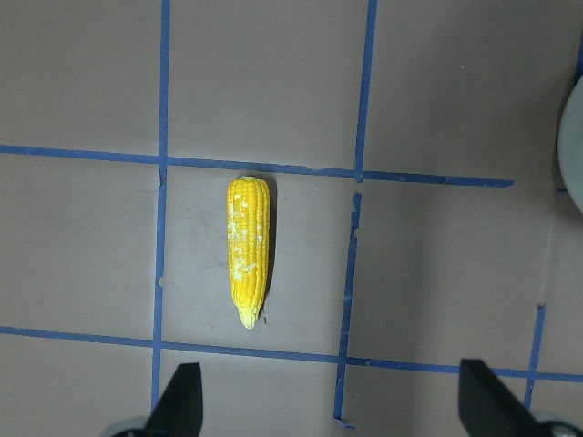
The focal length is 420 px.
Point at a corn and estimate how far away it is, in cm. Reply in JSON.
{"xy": [248, 195], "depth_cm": 48.0}
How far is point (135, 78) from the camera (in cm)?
50.7
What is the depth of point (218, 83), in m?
0.504
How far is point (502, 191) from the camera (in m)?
0.507
